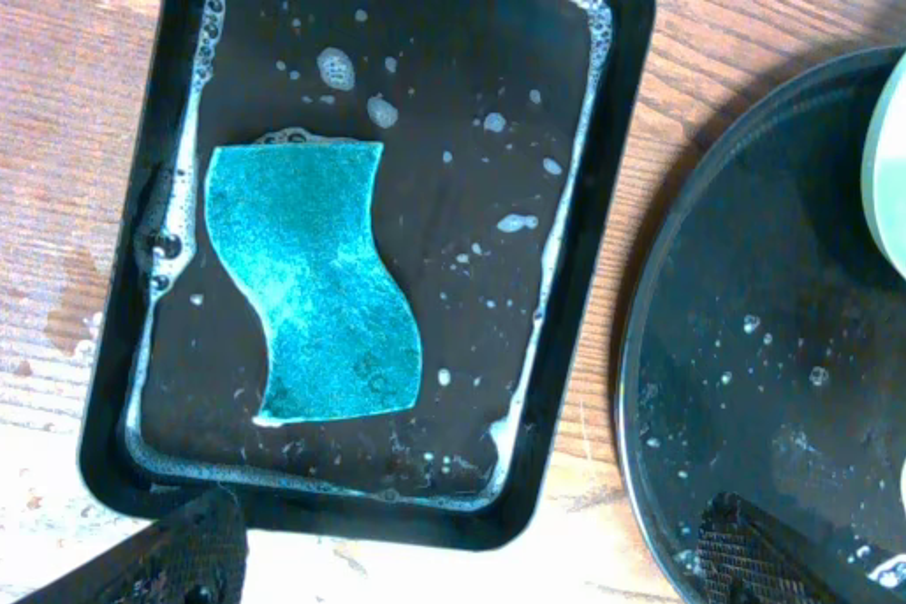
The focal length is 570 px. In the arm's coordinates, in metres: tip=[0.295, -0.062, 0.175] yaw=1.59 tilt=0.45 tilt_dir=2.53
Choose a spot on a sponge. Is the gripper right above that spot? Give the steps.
Sponge: at (287, 192)
Going straight down, the gripper lands at: (367, 354)
Gap right in the picture ≈ -0.034 m
Gap up in the picture ≈ 0.072 m
Picture right, in the arm's axes = (cos(yaw), sin(yaw)) = (cos(1.59), sin(1.59)) = (-0.019, 1.000)
Picture up, in the arm's axes = (-sin(yaw), cos(yaw)) = (-1.000, -0.019)
Move = gap right · picture right + gap up · picture up = -0.034 · (-0.019, 1.000) + 0.072 · (-1.000, -0.019) = (-0.071, -0.035) m
Goal = tip + move = (0.295, -0.062) + (-0.071, -0.035) = (0.224, -0.097) m
Length of the move = √((-0.071)² + (-0.035)²) = 0.079 m
Lined up (within 0.02 m)? 0.079 ≥ 0.02, so no
